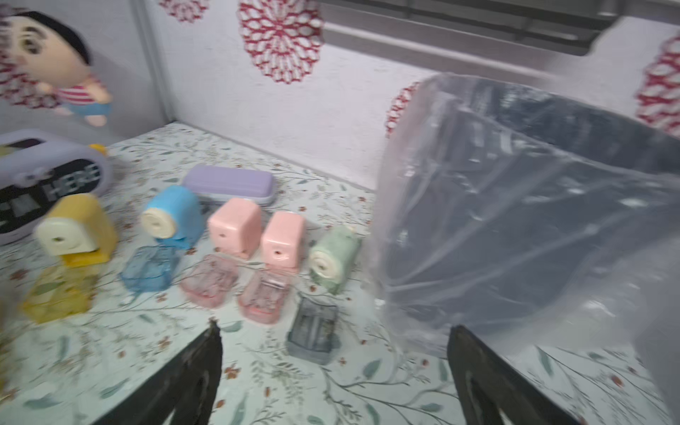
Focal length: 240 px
The green sharpener @ (333, 258) and the lined grey bin @ (533, 221) sit about 21 centimeters from each other.
The width of the grey tray is 6 centimeters.
Looking through the camera, the lined grey bin is about 17 centimeters away.
